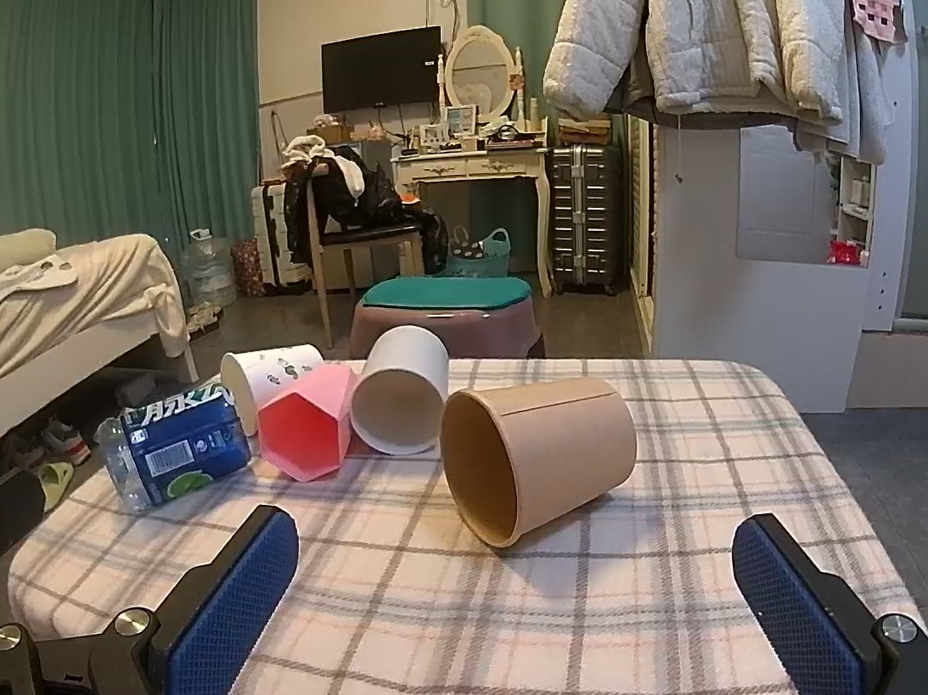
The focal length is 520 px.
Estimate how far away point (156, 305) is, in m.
1.484
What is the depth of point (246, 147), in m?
2.916
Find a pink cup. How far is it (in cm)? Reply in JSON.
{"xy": [303, 428], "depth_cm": 33.3}
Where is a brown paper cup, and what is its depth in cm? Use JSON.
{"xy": [525, 451], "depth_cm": 25.5}
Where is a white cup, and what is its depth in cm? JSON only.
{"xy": [255, 375], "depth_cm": 38.2}
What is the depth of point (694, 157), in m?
1.130
